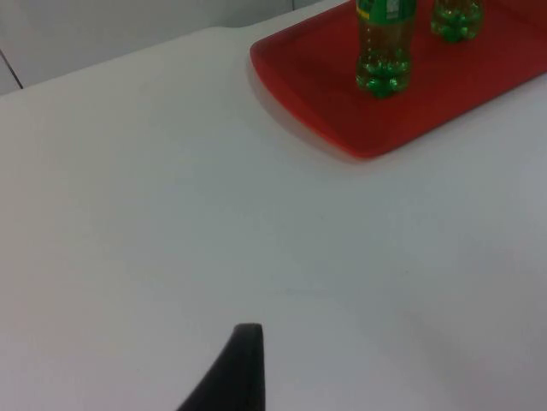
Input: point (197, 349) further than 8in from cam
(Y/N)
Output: Y
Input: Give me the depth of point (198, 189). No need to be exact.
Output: Around 55cm
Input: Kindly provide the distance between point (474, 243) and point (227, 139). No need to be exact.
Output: Around 29cm
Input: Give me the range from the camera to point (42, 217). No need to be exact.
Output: Around 55cm
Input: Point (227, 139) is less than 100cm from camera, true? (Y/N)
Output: Y
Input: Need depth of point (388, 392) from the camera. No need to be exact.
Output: Around 39cm
